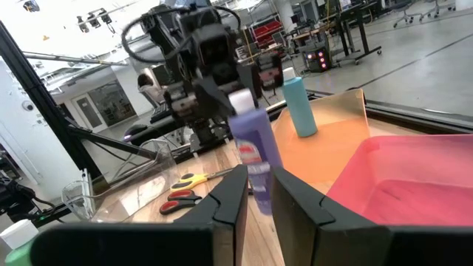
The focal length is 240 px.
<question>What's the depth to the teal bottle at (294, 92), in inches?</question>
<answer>I'd say 21.2 inches.</answer>
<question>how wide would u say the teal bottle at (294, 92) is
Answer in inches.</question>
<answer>About 1.8 inches across.</answer>
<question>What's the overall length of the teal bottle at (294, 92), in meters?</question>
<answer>Probably 0.163 meters.</answer>
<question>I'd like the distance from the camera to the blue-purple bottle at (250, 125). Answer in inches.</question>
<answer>Approximately 10.9 inches.</answer>
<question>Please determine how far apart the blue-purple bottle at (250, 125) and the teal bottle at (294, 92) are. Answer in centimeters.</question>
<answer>29.7 centimeters or so.</answer>
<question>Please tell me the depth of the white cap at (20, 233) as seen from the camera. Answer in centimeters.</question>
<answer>Close to 26.8 centimeters.</answer>
